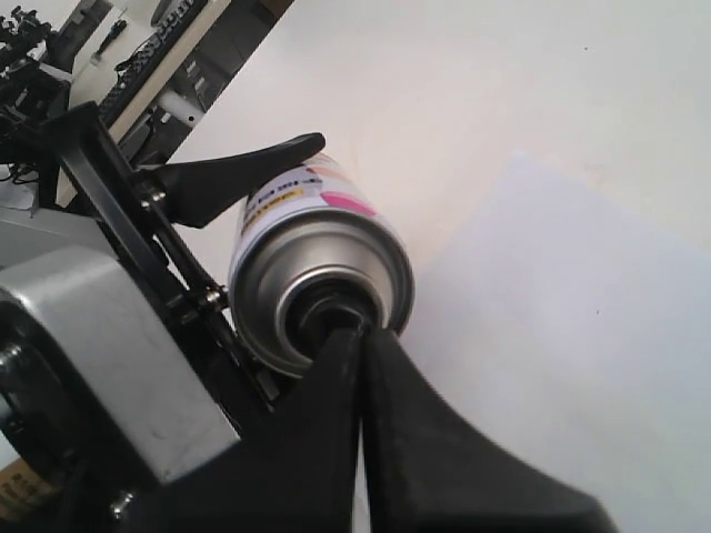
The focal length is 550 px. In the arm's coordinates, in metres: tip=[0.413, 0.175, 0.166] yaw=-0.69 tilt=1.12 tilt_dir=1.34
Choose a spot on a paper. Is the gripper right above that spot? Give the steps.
Paper: at (559, 328)
Going straight down, the gripper lands at: (647, 507)
Gap right in the image ≈ -0.023 m
Gap up in the image ≈ 0.094 m
Image right, in the arm's axes = (cos(yaw), sin(yaw)) = (cos(-0.69), sin(-0.69)) = (0.771, -0.637)
Image up, in the arm's axes = (-sin(yaw), cos(yaw)) = (0.637, 0.771)
Move = gap right · image right + gap up · image up = -0.023 · (0.771, -0.637) + 0.094 · (0.637, 0.771) = (0.042, 0.087) m
Goal = tip + move = (0.413, 0.175) + (0.042, 0.087) = (0.455, 0.262) m
Length of the move = √(0.042² + 0.087²) = 0.097 m
Lined up (within 0.02 m)? 0.097 ≥ 0.02, so no
